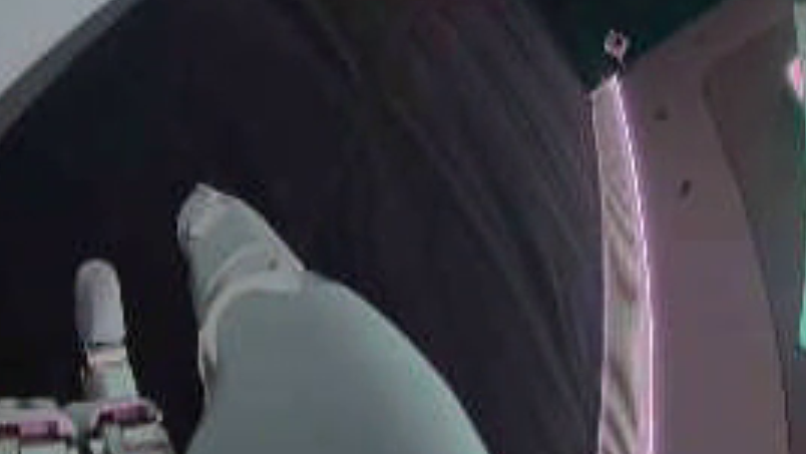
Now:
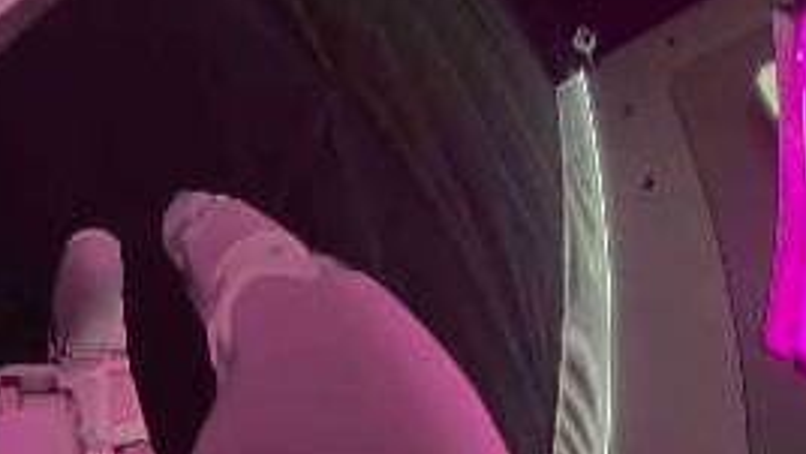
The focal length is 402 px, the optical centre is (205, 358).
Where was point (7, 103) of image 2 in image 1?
[62, 128]
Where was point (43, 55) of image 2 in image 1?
[95, 82]
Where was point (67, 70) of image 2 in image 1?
[118, 96]
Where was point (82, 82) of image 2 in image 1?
[132, 108]
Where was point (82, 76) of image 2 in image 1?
[132, 102]
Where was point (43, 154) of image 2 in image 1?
[97, 176]
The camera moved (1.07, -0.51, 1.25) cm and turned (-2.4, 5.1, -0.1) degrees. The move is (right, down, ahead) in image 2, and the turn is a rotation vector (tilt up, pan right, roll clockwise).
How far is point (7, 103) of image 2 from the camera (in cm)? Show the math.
In image 1: (62, 128)
Lens distortion: too large to triangulate
Depth by eye ≈ 26.1 cm
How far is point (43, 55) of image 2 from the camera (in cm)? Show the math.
In image 1: (95, 82)
Lens distortion: too large to triangulate
Depth by eye ≈ 27.3 cm
